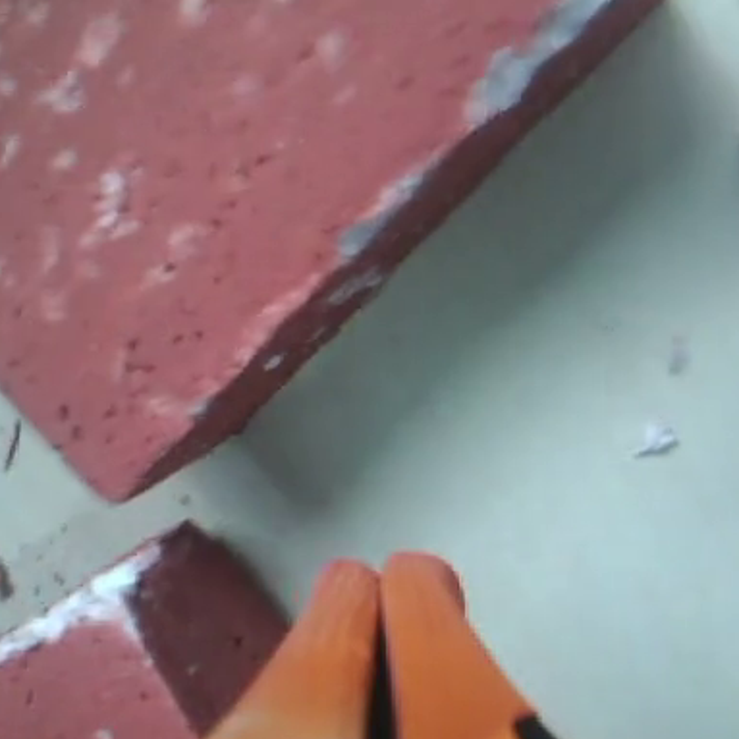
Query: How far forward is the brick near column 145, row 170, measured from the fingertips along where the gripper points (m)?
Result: 0.050m
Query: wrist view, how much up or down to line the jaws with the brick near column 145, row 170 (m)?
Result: up 0.050m
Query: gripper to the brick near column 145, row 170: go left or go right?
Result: left
